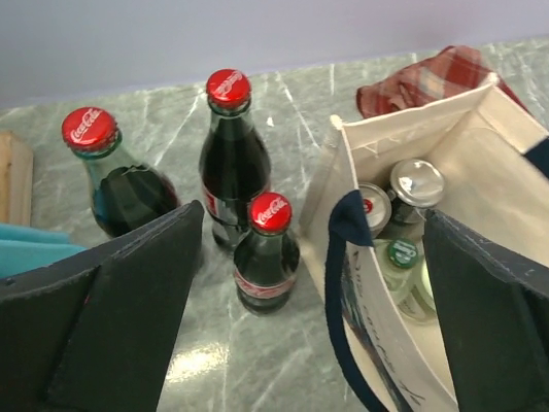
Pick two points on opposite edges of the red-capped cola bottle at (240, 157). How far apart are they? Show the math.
Actual size ≈ 5.3 cm
Edge pixels: (199, 164), (266, 153)
Size in the image = sqrt((266 - 199)^2 + (164 - 153)^2) = 68 px
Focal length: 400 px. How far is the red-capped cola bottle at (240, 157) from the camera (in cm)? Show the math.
Distance = focal length * actual size / size in the image = 400 * 5.3 / 68 = 31.2 cm
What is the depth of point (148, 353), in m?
0.11
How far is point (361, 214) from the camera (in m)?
0.25
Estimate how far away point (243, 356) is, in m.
0.43
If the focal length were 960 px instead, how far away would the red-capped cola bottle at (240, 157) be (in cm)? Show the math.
Distance = focal length * actual size / size in the image = 960 * 5.3 / 68 = 74.8 cm
